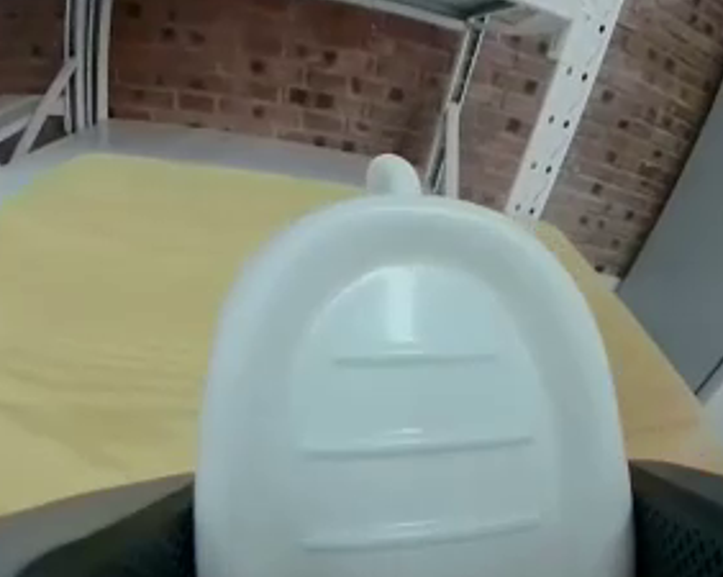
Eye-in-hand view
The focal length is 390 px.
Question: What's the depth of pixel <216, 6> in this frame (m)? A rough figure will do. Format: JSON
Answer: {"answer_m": 0.83}

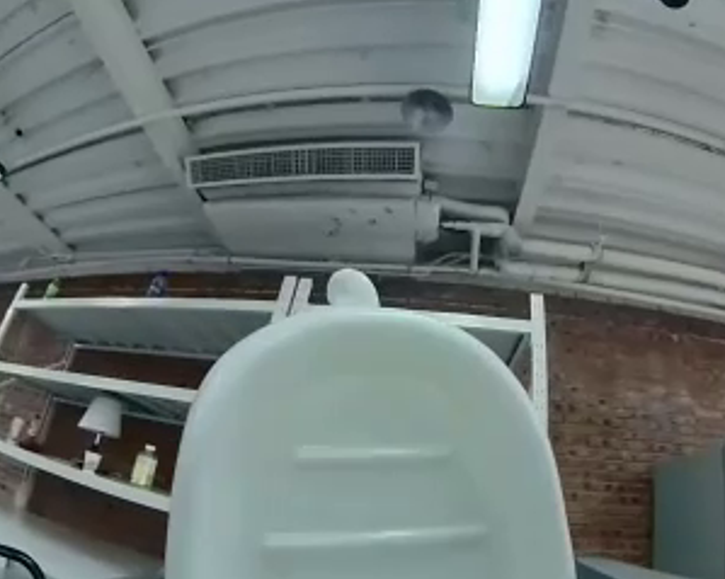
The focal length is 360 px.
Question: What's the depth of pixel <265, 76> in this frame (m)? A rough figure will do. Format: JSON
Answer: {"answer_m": 1.72}

